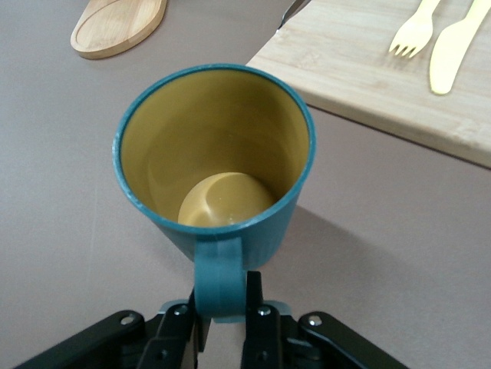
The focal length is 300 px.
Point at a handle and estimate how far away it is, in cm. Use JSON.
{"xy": [219, 269], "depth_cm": 10.3}
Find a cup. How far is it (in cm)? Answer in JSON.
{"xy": [213, 146], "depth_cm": 17.4}
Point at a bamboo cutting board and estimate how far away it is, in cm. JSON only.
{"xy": [330, 51], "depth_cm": 26.1}
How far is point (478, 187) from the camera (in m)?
0.188
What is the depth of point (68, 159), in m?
0.298
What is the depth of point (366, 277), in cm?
17.8
